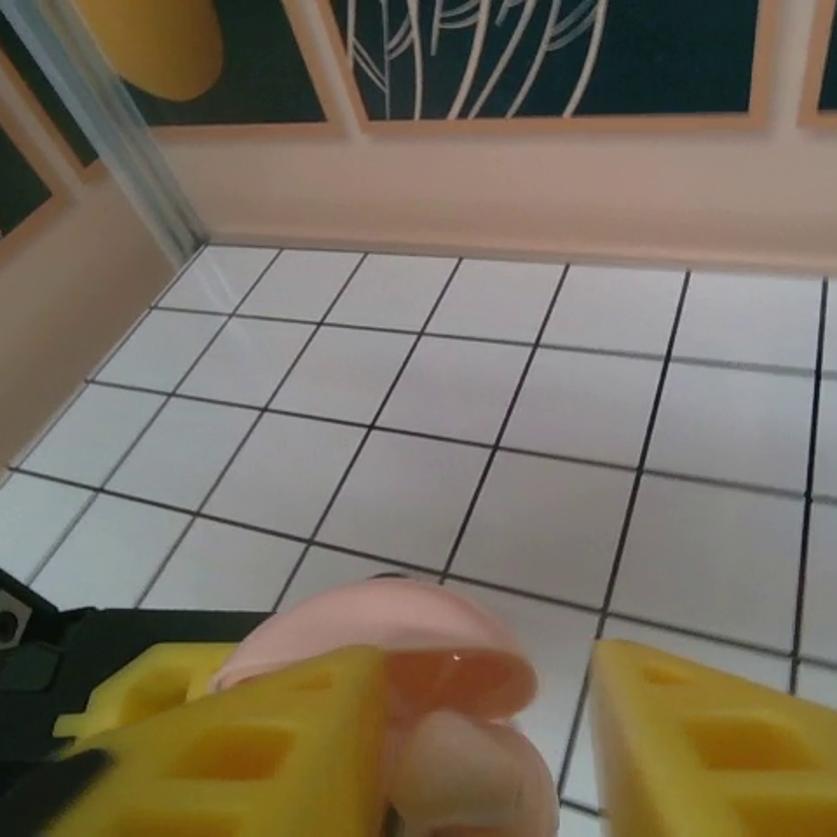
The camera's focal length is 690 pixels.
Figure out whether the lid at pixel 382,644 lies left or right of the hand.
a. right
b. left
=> b
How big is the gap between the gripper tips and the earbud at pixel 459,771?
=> 1.4 cm
